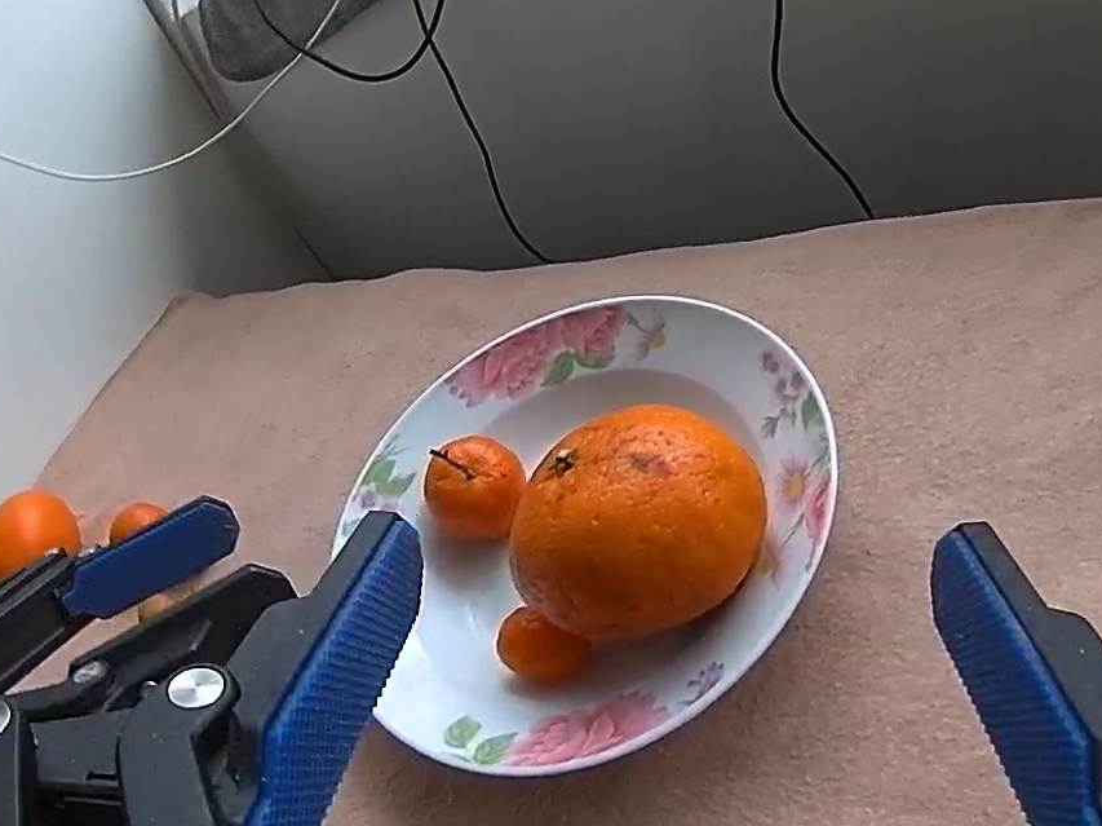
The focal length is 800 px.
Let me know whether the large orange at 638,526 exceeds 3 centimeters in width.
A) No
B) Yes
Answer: B
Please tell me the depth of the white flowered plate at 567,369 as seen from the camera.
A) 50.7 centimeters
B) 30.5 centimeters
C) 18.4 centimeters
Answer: B
